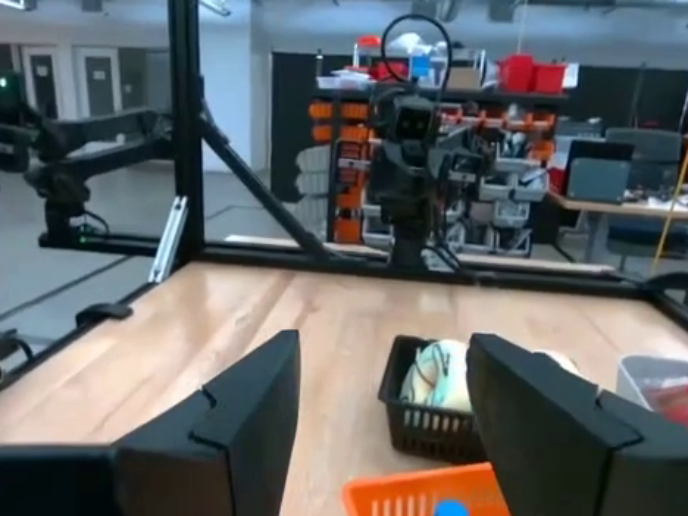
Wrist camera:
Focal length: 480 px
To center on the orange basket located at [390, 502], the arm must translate right.
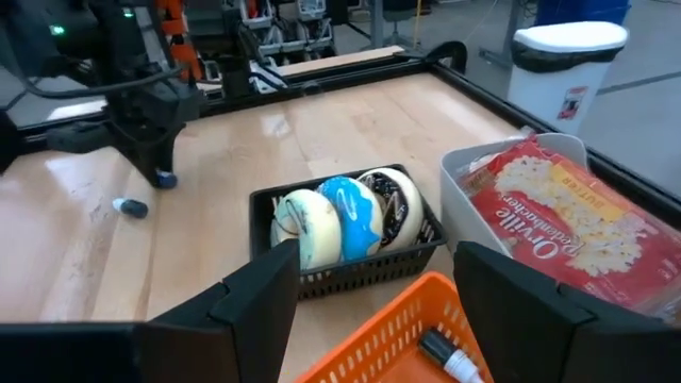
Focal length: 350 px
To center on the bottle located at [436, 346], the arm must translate right.
